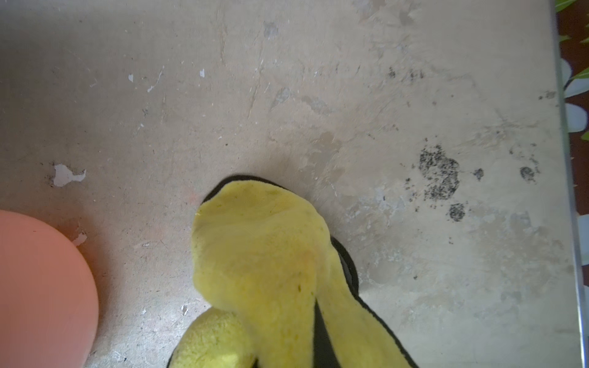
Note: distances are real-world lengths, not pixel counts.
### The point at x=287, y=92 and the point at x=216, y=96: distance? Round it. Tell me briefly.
Around 7 cm.

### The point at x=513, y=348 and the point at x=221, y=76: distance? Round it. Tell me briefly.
Around 42 cm.

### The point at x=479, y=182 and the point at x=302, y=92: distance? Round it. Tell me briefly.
Around 22 cm.

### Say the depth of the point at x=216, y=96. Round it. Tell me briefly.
22 cm from the camera.

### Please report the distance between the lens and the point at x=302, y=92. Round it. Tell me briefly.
Approximately 22 cm.

